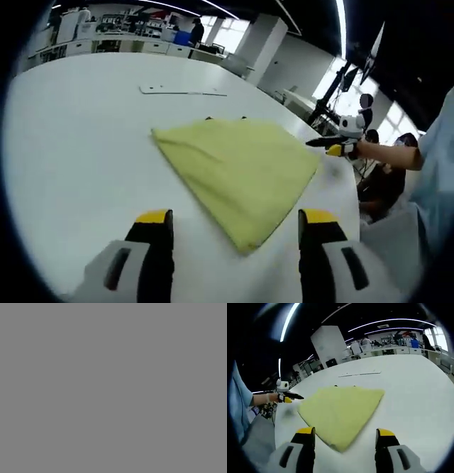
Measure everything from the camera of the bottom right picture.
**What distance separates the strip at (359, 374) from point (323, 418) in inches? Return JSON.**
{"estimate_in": 12.4}

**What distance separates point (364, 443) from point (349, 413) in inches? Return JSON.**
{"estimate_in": 3.4}

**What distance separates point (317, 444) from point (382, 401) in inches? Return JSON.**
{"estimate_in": 7.6}

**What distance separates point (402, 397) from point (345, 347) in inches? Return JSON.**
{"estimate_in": 139.3}

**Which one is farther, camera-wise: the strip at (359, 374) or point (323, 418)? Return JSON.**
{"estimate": "strip at (359, 374)"}

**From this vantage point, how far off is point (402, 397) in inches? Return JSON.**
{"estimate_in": 6.2}

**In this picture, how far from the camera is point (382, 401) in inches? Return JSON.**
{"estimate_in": 7.1}

